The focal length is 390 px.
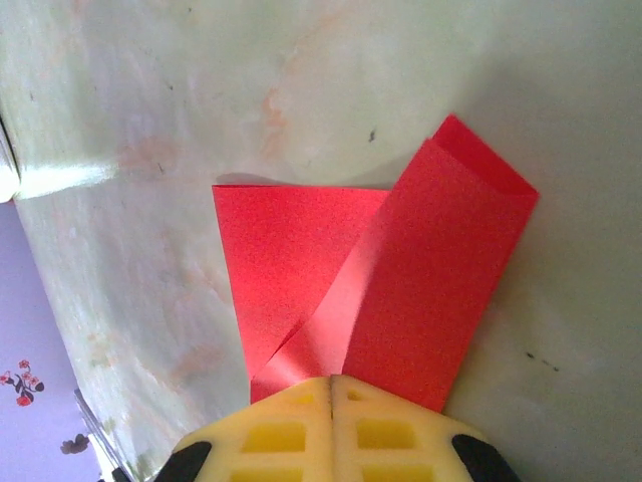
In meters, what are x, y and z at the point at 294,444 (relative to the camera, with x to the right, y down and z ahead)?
(-0.005, 0.037, 0.072)

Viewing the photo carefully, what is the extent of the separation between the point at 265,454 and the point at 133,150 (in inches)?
4.95

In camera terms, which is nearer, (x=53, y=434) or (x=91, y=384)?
(x=91, y=384)

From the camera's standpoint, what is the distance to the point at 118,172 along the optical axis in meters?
0.17

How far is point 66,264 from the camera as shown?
1.083ft

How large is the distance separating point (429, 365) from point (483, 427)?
0.043 feet

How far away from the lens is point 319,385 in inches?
3.33

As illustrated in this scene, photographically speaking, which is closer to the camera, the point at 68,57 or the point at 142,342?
the point at 68,57

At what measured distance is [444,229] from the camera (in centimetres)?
6.1

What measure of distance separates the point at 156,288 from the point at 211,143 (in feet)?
0.31

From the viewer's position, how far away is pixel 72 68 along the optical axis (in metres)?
0.17

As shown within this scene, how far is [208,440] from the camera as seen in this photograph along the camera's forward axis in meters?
0.06

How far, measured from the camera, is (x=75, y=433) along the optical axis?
620mm

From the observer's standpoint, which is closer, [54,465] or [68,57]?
[68,57]

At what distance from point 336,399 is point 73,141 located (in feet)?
0.67

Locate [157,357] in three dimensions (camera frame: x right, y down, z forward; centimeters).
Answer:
(-8.6, 6.1, 20.2)

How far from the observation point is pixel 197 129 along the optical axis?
0.354ft

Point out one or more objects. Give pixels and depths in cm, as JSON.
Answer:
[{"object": "paper", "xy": [430, 290], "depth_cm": 6.6}]
